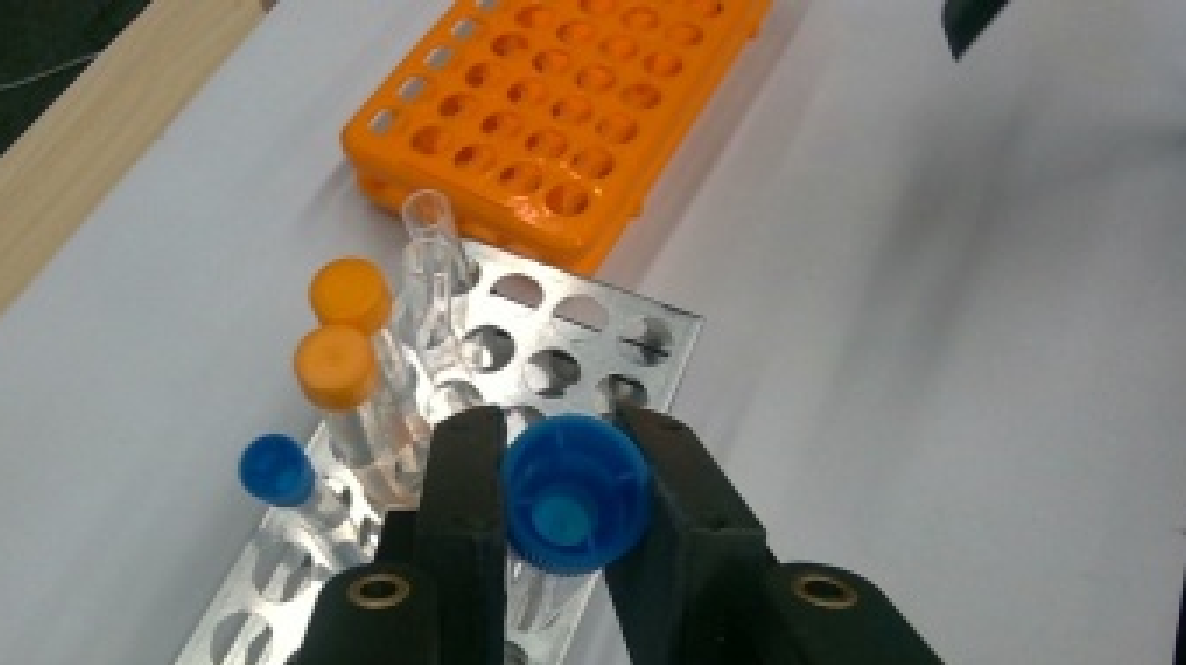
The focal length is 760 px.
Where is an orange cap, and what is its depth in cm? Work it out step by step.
Location: (334, 355)
Edges: (295, 367), (376, 367)
Span in pixels = 376 - 295 = 81 px
True span: about 2.0 cm
Distance = focal length * true span / span in pixels = 760 * 2.0 / 81 = 18.8 cm
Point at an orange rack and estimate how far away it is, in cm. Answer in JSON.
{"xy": [530, 113], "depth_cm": 33.2}
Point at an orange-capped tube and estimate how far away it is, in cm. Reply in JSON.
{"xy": [379, 449], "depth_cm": 23.2}
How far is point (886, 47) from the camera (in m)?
0.404
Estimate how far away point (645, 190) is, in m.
0.347
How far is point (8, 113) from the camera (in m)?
1.373
